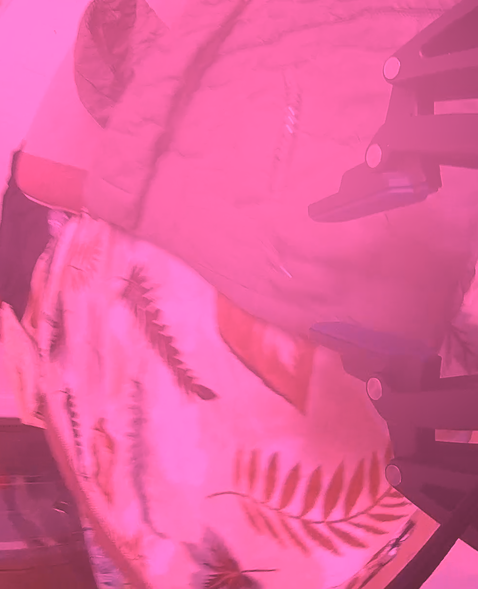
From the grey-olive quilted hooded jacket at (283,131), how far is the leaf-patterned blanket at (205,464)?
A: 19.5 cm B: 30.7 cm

B

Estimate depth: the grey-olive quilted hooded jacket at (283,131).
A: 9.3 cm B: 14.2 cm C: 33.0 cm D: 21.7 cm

D

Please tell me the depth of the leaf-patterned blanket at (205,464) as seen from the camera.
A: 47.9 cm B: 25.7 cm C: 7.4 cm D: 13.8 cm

B

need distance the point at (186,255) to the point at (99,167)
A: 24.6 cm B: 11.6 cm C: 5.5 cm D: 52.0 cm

A

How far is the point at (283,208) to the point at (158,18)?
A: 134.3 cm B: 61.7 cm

B

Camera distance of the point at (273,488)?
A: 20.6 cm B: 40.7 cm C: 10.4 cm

A

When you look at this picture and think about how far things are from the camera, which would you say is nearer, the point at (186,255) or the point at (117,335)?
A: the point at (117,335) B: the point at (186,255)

B

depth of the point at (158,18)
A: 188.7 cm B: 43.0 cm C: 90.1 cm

B

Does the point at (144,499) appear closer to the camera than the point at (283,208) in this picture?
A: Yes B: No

B

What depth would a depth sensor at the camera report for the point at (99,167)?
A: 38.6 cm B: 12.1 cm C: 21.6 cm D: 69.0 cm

A

